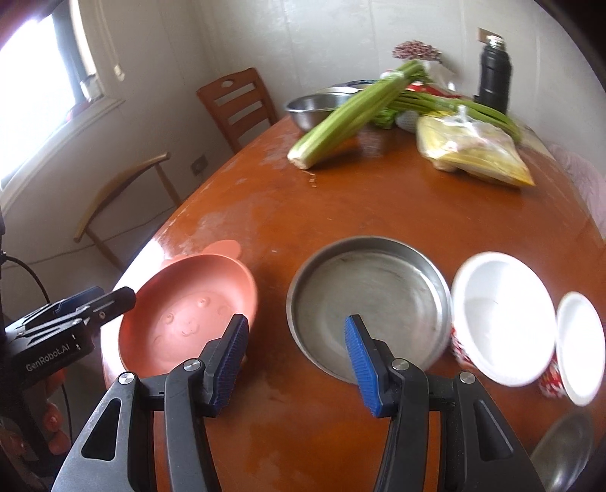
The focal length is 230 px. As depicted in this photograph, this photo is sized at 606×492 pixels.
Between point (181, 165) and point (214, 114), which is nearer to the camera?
point (214, 114)

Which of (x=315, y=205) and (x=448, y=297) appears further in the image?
(x=315, y=205)

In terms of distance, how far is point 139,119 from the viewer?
27.20 inches

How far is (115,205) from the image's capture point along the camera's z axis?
2.305ft

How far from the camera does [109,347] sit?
0.684 ft

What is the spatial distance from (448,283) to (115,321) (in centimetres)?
39.6

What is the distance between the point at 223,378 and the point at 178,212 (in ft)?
1.148

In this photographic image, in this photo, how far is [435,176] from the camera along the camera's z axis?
0.968ft

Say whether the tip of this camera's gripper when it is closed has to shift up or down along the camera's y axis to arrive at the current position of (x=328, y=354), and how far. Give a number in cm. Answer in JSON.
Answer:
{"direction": "down", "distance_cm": 4.0}

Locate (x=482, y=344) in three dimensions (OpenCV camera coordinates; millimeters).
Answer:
(158, 73, 144)

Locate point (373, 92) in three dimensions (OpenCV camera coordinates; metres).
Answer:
(0.130, -0.292, 0.318)

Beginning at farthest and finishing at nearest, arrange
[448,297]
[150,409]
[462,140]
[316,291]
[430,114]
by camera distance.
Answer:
1. [430,114]
2. [462,140]
3. [316,291]
4. [448,297]
5. [150,409]

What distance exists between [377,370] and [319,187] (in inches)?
10.98

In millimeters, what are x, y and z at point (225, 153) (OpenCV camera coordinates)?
(-437, -630, 1245)

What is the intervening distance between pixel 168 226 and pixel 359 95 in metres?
0.393

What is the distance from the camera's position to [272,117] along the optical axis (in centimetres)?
109.4

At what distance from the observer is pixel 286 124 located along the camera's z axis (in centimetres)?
51.3

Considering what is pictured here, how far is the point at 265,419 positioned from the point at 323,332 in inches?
3.44

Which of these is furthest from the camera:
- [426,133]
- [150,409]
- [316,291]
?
[426,133]

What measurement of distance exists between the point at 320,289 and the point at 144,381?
169 mm

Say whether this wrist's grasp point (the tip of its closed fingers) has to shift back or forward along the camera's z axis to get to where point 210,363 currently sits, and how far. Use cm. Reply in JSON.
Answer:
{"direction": "back", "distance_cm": 5.2}

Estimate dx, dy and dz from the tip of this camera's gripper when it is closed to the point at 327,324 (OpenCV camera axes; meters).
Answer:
(0.023, 0.019, 0.064)

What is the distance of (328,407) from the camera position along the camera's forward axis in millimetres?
150

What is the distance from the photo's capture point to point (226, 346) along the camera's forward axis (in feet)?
0.290

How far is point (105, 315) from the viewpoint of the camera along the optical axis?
0.380 feet

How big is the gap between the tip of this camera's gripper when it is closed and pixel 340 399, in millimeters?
80

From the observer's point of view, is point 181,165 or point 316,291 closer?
point 316,291
